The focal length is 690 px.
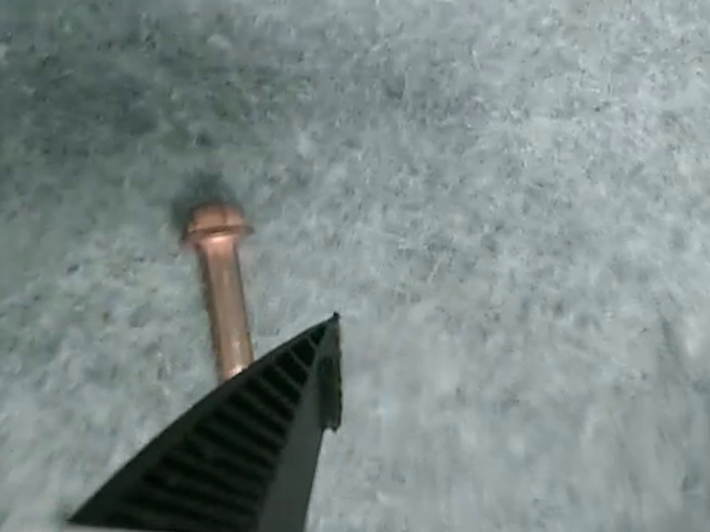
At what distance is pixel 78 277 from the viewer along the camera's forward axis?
19.1cm

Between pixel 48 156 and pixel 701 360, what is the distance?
20.8 centimetres

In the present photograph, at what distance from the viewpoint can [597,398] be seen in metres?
0.214

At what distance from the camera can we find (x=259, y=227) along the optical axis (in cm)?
20.2

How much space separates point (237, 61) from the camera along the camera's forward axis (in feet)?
0.678

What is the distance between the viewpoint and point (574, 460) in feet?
0.690

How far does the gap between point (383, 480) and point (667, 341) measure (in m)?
0.102

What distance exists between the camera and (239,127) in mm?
204

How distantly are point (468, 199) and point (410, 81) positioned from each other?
4.2 cm

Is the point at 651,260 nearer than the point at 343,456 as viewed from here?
No

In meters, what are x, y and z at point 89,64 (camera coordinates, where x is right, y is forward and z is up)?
(-0.076, 0.199, 0.058)

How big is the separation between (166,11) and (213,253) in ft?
0.253

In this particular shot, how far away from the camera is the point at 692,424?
219mm

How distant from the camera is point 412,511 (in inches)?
7.87

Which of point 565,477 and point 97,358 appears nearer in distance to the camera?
point 97,358

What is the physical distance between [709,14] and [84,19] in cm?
21.2

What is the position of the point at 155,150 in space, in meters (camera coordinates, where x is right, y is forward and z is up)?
(-0.057, 0.199, 0.033)

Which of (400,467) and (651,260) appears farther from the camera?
(651,260)

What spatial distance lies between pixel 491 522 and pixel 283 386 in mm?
115

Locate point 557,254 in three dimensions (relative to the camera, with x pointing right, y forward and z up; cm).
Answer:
(6.5, 21.8, 0.4)

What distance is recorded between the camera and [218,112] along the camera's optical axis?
20.4 cm
